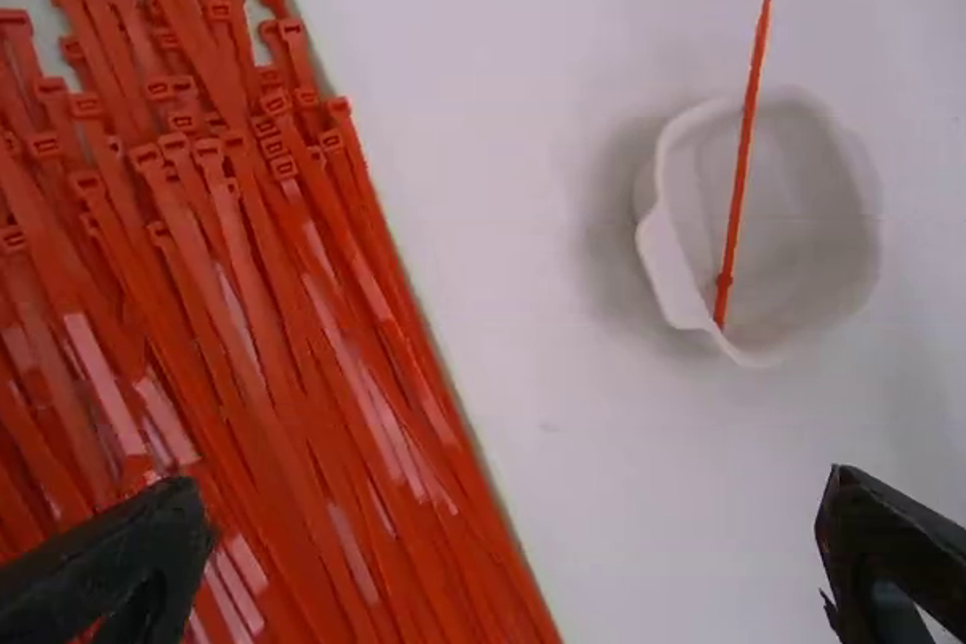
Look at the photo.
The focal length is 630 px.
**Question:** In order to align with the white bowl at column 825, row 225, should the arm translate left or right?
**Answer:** right

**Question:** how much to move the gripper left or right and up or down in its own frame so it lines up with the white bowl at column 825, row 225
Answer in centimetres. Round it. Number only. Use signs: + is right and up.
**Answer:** (21, -8)

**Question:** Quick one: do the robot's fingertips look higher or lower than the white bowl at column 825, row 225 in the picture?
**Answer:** lower

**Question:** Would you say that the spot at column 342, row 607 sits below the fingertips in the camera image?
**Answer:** yes

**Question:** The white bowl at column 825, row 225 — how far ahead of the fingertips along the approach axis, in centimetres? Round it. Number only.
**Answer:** 32

